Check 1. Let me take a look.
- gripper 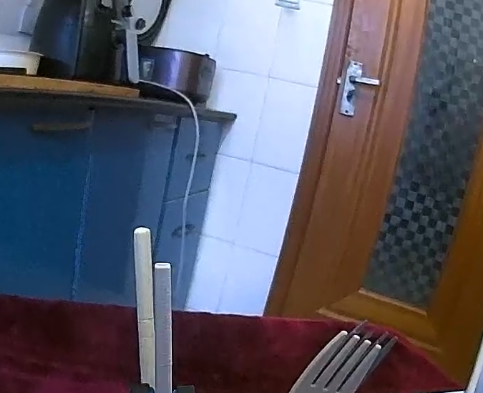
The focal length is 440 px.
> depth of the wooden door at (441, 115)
1.32 meters
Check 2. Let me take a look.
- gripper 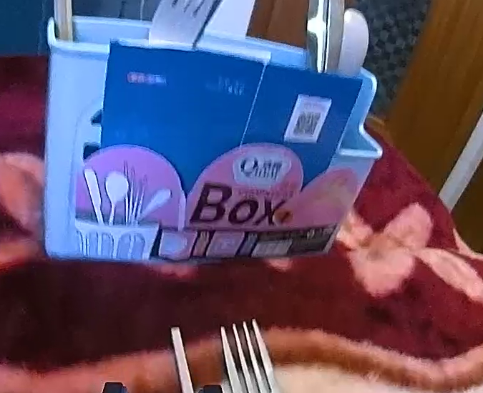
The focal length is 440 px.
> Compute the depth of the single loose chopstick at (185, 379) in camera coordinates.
0.17 meters
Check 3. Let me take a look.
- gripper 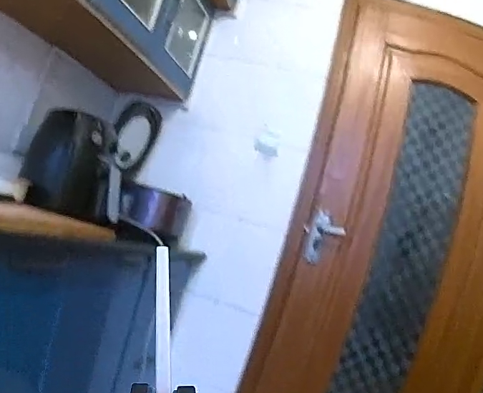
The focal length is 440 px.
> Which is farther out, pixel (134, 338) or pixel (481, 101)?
Pixel (481, 101)
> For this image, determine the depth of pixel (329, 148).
1.51 meters
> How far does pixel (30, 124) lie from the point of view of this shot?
1.27 meters
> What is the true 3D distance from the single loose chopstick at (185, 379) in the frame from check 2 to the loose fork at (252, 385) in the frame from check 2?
0.03 meters
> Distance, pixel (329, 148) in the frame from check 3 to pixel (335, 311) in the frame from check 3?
0.55 meters
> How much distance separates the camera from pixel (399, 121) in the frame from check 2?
1.51 meters
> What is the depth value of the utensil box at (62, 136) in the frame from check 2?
0.19 meters
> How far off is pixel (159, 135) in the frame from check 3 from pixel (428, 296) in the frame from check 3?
1.13 meters
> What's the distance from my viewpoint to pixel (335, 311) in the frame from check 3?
1.42 meters
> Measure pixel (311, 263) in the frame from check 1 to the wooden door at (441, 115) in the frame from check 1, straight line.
0.67 meters
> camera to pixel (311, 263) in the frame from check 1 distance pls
1.47 meters
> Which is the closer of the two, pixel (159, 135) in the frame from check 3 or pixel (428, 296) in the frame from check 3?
Pixel (428, 296) in the frame from check 3
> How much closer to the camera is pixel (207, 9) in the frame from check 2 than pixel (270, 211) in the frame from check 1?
1.29 meters
